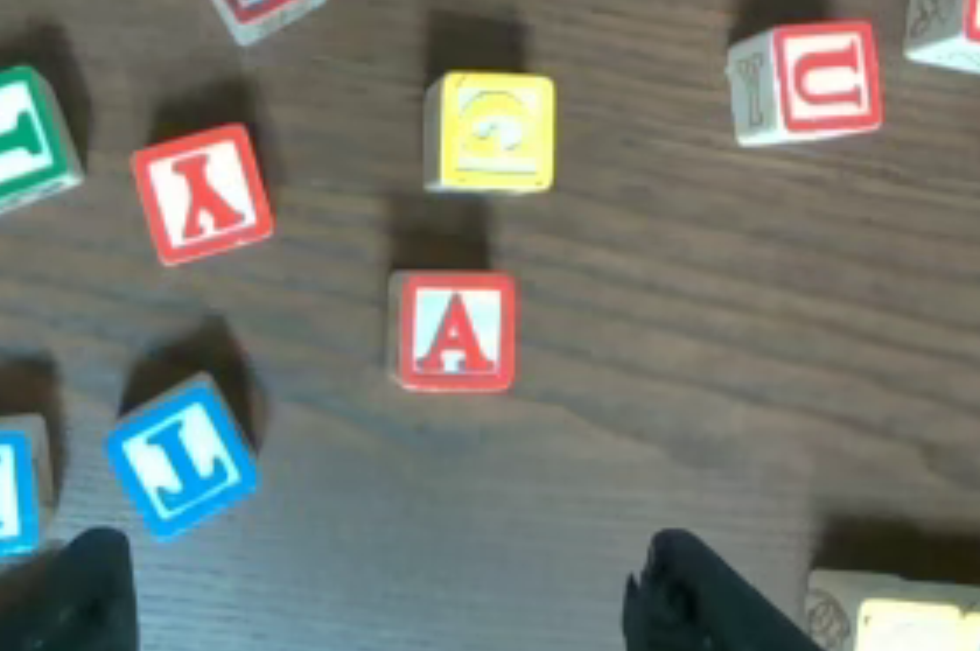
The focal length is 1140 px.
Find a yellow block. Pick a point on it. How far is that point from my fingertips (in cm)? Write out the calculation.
Where the fingertips would meet: pixel (364, 596), depth ≈ 9.5 cm
Yellow block: pixel (495, 106), depth ≈ 30.1 cm
Forward = object depth - fingertip depth = 30.1 - 9.5 = 20.6 cm
Right of the fingertips ≈ 3.2 cm
Down from the fingertips ≈ -5.7 cm
Total distance = sqrt(forward^2 + right^2 + down^2) = sqrt(20.6^2 + 3.2^2 + (-5.7)^2) = 21.6 cm
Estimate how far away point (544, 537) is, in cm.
32.8
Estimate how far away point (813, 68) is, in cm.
31.2
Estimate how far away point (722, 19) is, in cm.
34.2
